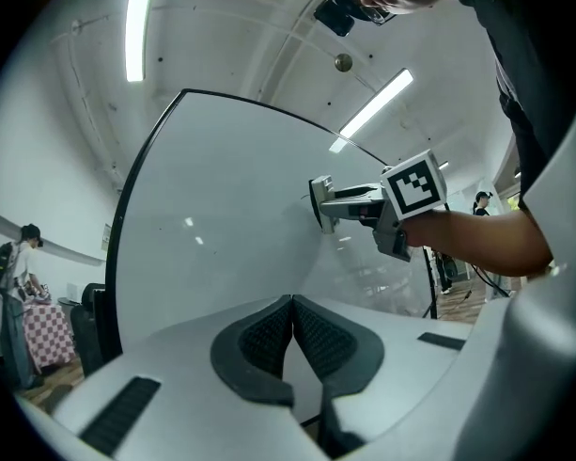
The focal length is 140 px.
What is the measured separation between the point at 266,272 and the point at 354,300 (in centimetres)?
23.6

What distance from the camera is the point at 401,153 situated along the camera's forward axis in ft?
8.326

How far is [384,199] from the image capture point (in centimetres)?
18.7

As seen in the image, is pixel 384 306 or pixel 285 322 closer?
pixel 285 322

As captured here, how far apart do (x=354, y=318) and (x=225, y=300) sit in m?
0.198

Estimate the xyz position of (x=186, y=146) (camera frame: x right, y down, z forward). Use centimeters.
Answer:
(-22.7, -18.8, 24.8)

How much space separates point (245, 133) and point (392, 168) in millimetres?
363

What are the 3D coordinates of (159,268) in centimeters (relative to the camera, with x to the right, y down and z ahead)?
(-19.8, 5.9, 17.0)

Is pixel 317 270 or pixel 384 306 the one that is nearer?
pixel 317 270

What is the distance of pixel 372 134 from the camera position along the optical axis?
2208 millimetres

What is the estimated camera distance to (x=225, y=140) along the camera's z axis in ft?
0.975

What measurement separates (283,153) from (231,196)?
20.5 centimetres

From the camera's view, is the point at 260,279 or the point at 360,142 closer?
the point at 260,279

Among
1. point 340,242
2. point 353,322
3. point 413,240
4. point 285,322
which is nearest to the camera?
point 353,322

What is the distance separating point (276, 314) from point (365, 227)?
42.9 cm

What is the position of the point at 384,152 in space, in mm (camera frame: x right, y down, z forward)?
(2171, -1734, 2575)

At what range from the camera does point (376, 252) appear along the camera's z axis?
413 millimetres

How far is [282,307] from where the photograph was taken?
92mm

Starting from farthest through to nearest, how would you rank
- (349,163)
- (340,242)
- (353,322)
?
(349,163), (340,242), (353,322)

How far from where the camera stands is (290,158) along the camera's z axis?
0.373m

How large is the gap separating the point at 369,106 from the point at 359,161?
1903 millimetres

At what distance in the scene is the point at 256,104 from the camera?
1.327ft

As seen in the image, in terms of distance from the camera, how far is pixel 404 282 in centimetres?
45.6
